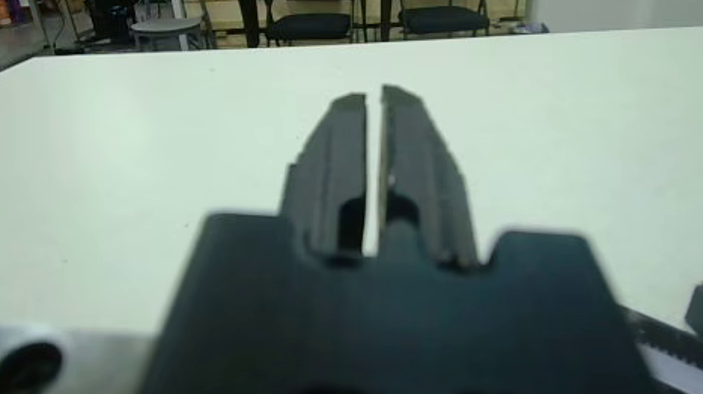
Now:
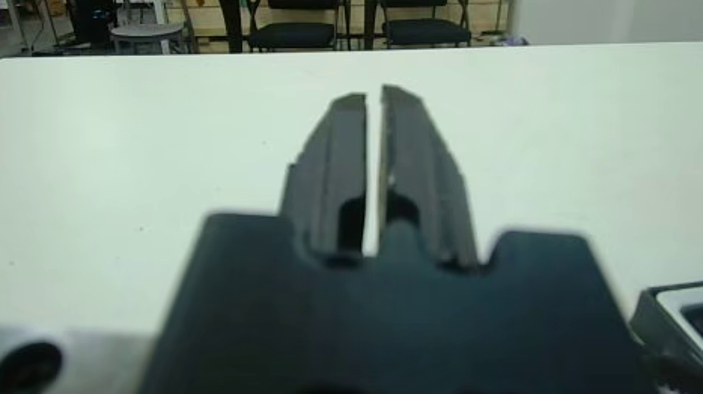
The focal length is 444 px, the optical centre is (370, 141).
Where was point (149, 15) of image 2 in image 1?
[167, 10]
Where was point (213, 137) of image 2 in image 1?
[246, 133]
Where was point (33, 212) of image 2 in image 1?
[80, 210]
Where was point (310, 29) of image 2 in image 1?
[327, 20]
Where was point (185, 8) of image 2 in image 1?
[202, 1]
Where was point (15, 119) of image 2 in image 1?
[53, 118]
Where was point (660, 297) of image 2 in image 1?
out of view
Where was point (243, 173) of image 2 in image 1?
[279, 169]
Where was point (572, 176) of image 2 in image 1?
[612, 168]
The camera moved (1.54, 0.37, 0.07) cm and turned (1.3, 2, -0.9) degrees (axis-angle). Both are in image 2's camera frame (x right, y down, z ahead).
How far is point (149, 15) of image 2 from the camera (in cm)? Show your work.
In image 1: (167, 10)
Lens distortion: small
With the camera's turn undone = (167, 10) rotated by (-1.3, -2, 0.9) degrees = (151, 15)
Parallax in x = 151 − 149 = 2 px, too small to triangulate
Depth by eye ≈ 299.9 cm
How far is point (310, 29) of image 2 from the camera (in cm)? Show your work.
In image 1: (327, 20)
Lens distortion: small
With the camera's turn undone = (327, 20) rotated by (-1.3, -2, 0.9) degrees = (313, 30)
Parallax in x = 313 − 310 = 3 px, too small to triangulate
Depth by eye ≈ 263.4 cm
